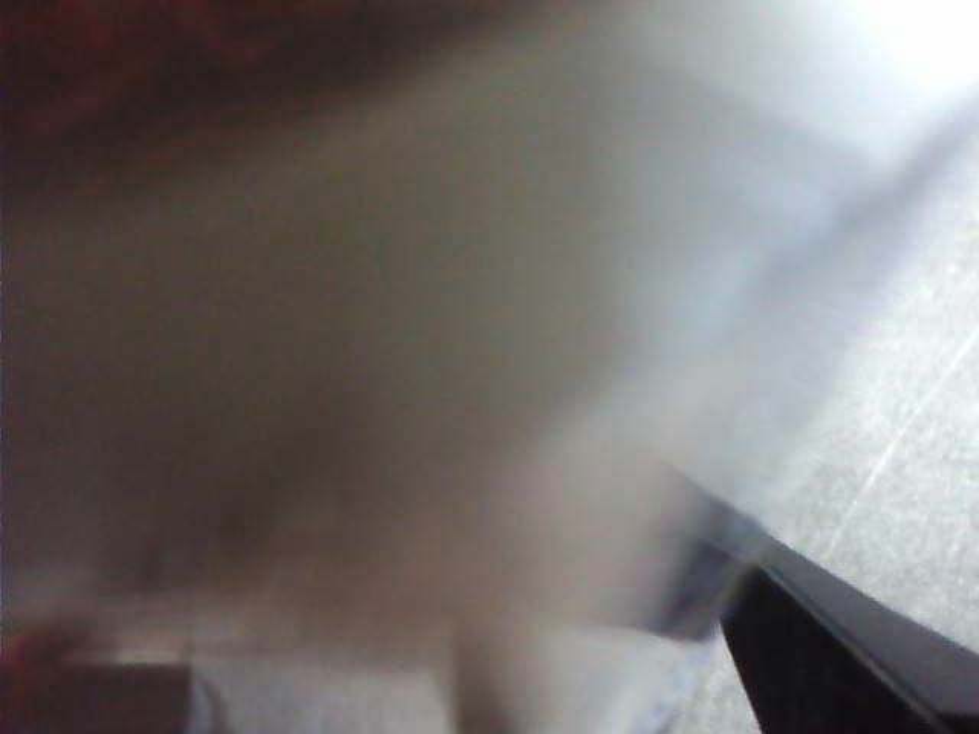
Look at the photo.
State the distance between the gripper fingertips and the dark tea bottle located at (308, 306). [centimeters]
The dark tea bottle located at (308, 306) sits 10.5 centimeters from the gripper's fingertips.

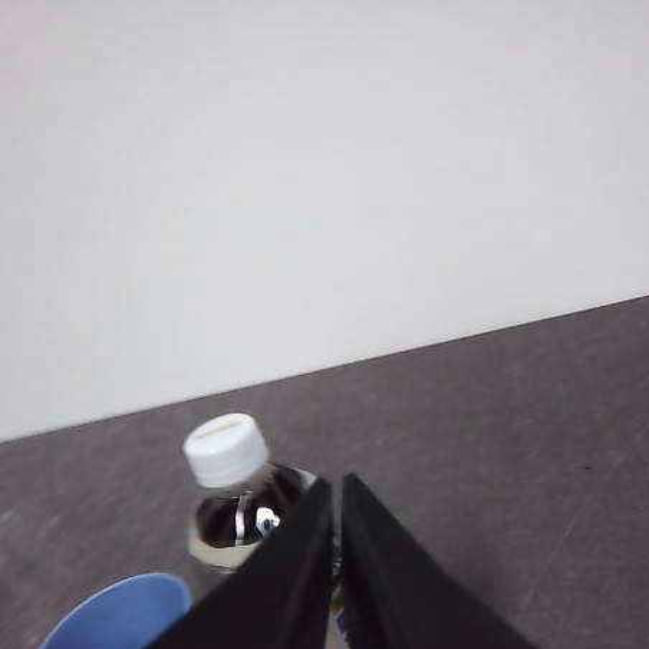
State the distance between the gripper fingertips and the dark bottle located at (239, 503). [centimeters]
The dark bottle located at (239, 503) sits 14.6 centimeters from the gripper's fingertips.

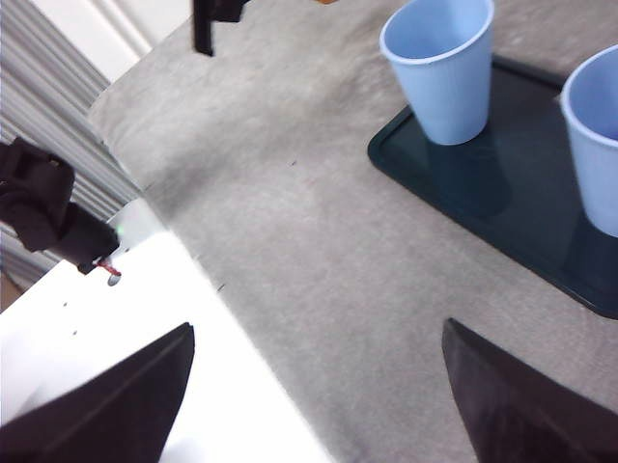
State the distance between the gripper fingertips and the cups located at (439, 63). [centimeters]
The cups located at (439, 63) sits 25.3 centimeters from the gripper's fingertips.

